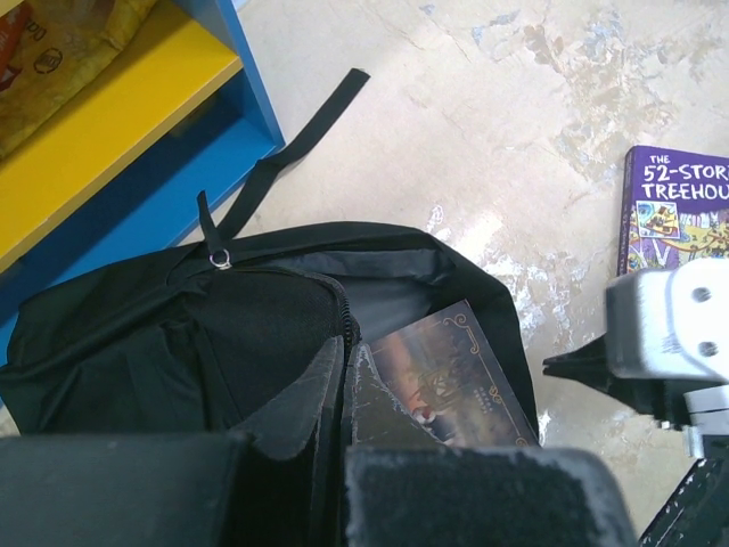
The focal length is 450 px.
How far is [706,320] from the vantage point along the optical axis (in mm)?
156

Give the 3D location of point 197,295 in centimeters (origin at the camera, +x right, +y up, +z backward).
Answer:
(-13.1, -1.4, -33.3)

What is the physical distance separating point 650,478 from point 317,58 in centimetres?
56.0

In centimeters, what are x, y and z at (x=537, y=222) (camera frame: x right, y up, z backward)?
(17.2, 5.7, -46.2)

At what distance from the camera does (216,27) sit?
0.348 meters

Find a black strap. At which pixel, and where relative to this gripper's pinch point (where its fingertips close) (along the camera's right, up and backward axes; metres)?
(299, 139), offset (-0.074, 0.179, -0.350)

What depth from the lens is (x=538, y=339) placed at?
1.403 feet

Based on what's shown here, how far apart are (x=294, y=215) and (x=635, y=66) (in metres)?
0.431

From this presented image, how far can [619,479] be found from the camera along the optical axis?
0.391m

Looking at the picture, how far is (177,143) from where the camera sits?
1.599 ft

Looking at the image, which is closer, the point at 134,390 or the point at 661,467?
the point at 134,390

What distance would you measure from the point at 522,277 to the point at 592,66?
278 mm

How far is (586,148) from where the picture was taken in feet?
1.589

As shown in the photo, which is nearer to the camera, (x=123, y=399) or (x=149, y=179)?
(x=123, y=399)

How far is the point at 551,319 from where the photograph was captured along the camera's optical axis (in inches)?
17.03

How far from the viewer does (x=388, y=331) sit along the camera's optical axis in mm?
362

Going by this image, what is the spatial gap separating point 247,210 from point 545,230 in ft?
1.028

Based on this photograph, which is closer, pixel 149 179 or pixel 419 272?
pixel 419 272
